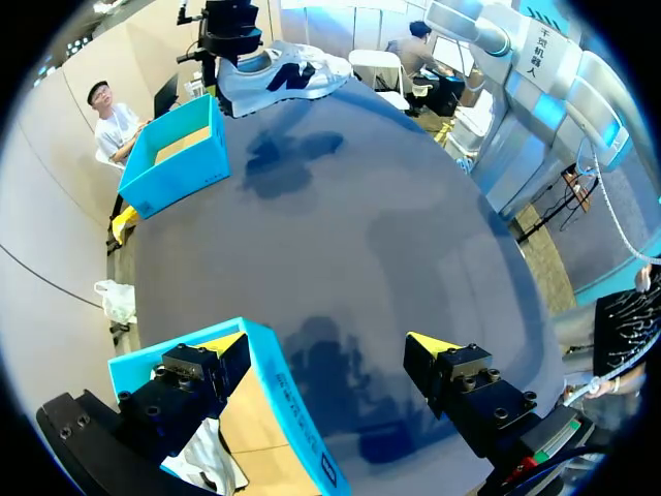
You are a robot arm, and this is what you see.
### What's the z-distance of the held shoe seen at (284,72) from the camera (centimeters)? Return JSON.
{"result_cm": 27.6}

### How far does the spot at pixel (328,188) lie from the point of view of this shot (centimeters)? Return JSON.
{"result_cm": 49.6}

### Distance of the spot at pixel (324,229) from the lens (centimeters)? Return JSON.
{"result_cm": 44.8}

